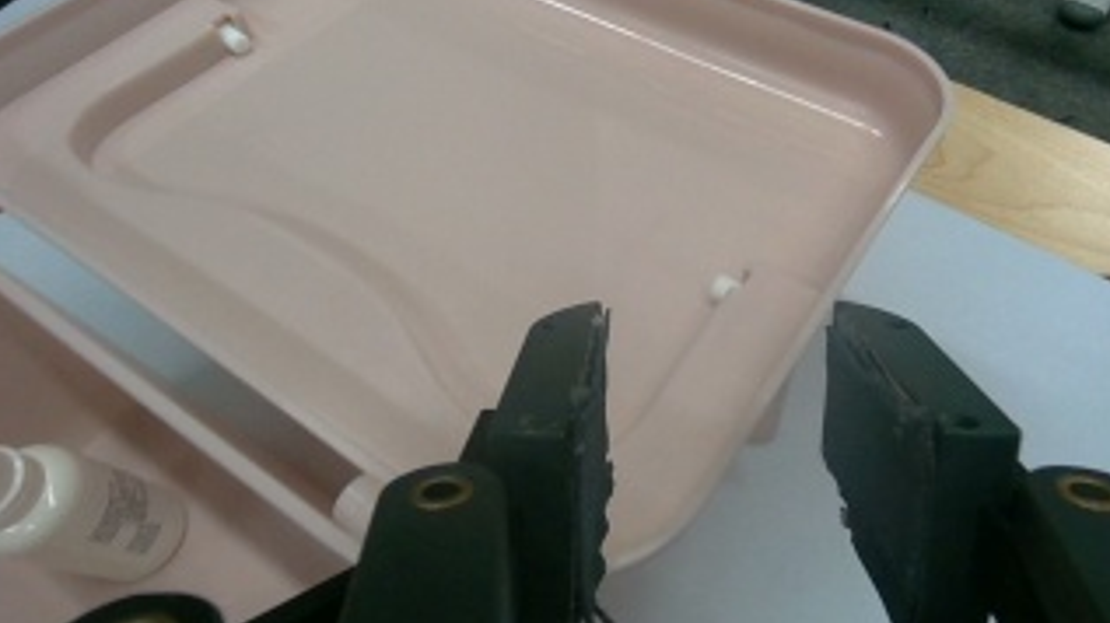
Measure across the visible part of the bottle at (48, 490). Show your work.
True span: about 3.0 cm
Endpoints: (33, 558), (59, 445)
Span in the image = sqrt((59 - 33)^2 + (558 - 445)^2) = 116 px
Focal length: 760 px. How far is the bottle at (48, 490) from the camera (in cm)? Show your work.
Distance from the camera = focal length * true span / span in the image = 760 * 3.0 / 116 = 19.7 cm
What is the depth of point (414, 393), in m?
0.155
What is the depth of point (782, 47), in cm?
20.4
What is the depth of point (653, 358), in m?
0.161
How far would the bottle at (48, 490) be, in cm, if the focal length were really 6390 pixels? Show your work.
Distance from the camera = focal length * true span / span in the image = 6390 * 3.0 / 116 = 165.3 cm
